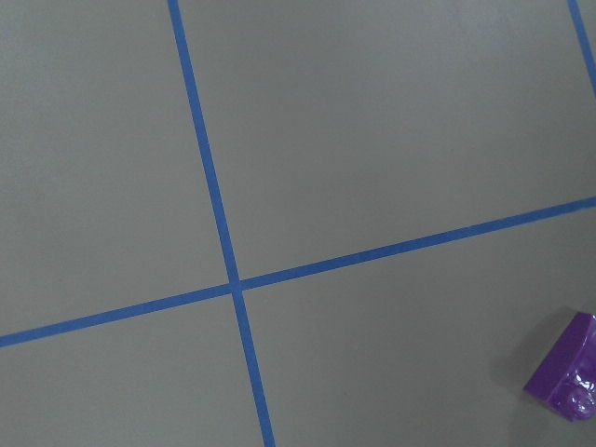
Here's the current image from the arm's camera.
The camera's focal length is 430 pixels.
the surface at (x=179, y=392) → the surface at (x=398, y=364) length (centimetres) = 20.6
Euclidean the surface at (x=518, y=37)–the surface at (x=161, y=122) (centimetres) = 36.8
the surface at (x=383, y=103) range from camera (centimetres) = 42.9
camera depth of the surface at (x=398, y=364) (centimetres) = 41.1
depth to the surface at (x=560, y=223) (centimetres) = 42.6
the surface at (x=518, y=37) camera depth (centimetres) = 43.9
